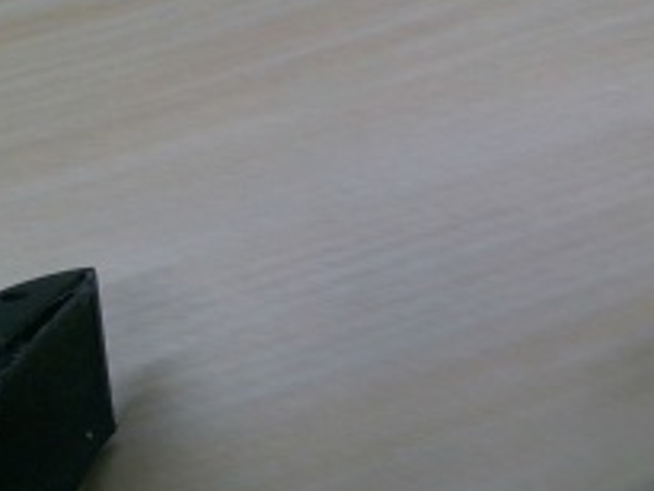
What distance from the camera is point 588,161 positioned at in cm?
12.4

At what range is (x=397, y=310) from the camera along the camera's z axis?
0.115 meters

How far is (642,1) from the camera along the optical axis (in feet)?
0.458

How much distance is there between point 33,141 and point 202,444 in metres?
0.067

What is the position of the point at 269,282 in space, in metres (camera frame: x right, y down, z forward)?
(-0.009, 0.006, 0.119)

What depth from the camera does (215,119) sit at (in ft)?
0.439

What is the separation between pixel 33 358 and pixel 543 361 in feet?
0.244

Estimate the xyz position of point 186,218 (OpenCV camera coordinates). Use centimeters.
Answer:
(-2.4, -0.5, 12.5)

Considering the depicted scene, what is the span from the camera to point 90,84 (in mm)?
140

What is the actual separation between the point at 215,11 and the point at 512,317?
8.7 cm

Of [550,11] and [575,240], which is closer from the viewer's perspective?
[575,240]

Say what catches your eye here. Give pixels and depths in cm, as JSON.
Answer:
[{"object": "table", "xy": [390, 116], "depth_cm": 13.1}]

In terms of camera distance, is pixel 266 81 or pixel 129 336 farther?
pixel 266 81

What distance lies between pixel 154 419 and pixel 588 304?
73mm

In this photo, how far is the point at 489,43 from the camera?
0.452 feet

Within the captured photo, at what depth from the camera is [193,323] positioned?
0.382ft

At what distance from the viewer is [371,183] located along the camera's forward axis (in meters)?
0.126
